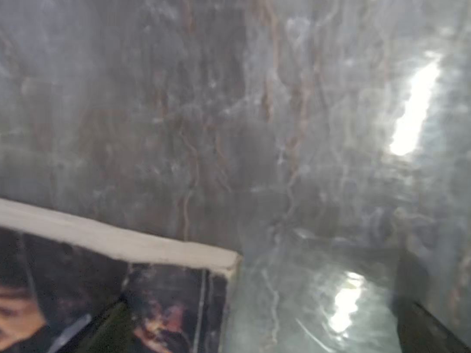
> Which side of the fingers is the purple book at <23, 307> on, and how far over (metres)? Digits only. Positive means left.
+0.078
